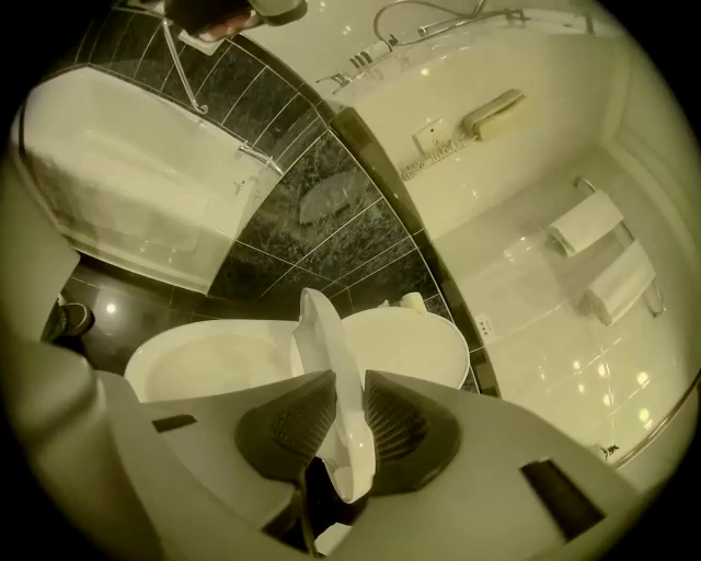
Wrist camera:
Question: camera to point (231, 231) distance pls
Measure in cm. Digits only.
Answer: 47.1

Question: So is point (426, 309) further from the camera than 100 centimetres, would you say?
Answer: No

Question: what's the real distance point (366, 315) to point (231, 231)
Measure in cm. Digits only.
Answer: 52.3

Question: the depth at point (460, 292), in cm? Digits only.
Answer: 54.7

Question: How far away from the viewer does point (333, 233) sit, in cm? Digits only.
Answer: 52.7

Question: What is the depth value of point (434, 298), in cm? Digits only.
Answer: 60.3

